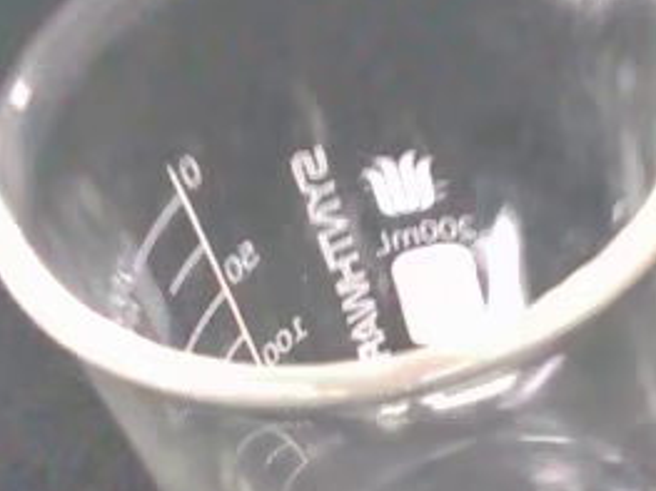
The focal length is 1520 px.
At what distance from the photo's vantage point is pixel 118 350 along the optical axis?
0.412 feet

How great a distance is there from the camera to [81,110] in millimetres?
151

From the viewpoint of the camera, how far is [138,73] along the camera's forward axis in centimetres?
15.8

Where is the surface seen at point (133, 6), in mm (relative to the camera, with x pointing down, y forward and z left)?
(-23, 155, 19)

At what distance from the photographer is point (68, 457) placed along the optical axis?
0.240 m

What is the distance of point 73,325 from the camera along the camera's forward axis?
0.417 ft

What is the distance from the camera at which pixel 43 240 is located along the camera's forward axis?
0.137m

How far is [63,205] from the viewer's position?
0.146 m

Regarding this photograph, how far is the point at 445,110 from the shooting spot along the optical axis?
6.87 inches

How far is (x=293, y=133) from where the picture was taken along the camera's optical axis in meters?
0.173

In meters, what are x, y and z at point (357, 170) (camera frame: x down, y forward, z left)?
(-0.009, 0.178, -0.003)

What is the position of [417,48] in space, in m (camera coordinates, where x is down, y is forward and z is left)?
(-0.022, 0.170, -0.010)
